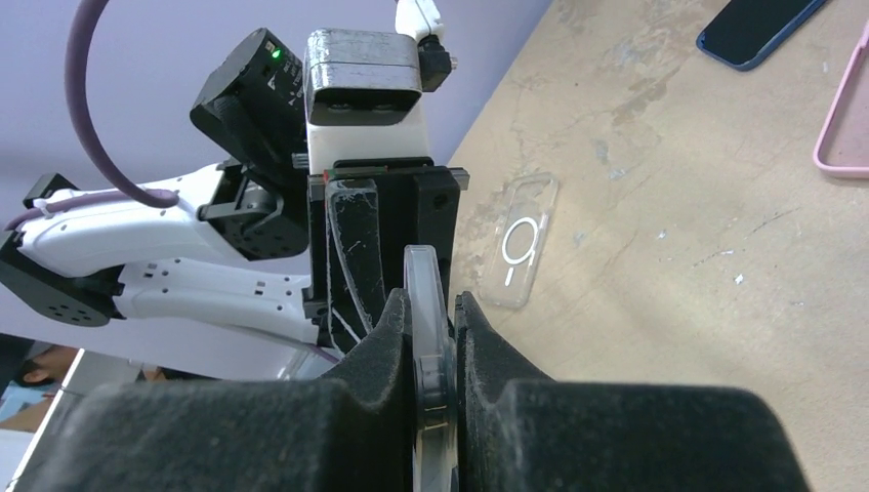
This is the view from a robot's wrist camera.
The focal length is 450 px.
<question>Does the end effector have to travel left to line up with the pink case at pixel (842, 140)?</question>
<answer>No</answer>
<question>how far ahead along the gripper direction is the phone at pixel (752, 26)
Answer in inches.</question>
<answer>Around 10.9 in to go.</answer>
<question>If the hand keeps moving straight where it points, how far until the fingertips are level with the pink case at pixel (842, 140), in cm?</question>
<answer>Close to 14.3 cm.</answer>
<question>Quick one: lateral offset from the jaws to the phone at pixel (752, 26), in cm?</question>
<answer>My estimate is 24.7 cm to the right.</answer>
